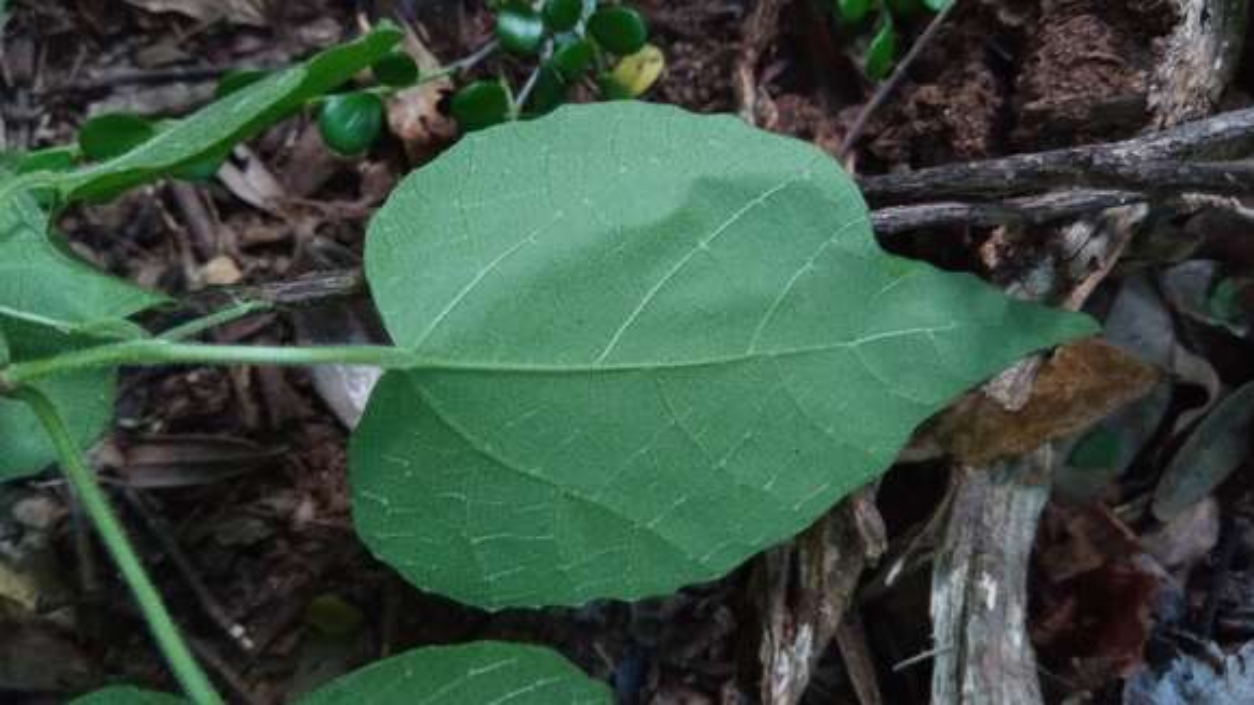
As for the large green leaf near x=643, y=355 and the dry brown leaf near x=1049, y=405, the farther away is the dry brown leaf.
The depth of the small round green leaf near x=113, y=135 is 34.9 centimeters.
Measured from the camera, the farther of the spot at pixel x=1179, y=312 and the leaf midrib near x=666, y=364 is the spot at pixel x=1179, y=312.
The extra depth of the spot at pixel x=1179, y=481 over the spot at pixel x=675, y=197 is 7.4 centimeters.
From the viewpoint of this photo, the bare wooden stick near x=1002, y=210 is 31.6 centimeters away.
